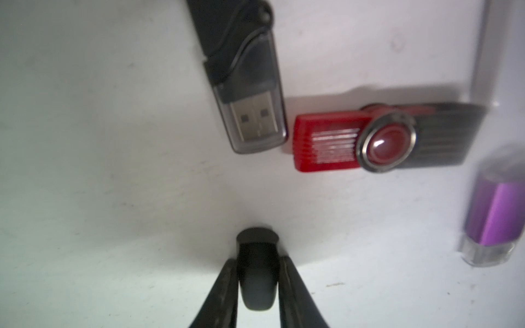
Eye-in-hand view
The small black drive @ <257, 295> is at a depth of 88 mm.
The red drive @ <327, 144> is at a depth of 55 mm.
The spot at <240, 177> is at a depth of 71 mm.
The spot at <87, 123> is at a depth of 62 mm.
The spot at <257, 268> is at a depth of 82 mm.
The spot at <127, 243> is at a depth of 88 mm.
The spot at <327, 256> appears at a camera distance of 92 mm.
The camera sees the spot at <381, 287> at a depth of 103 mm.
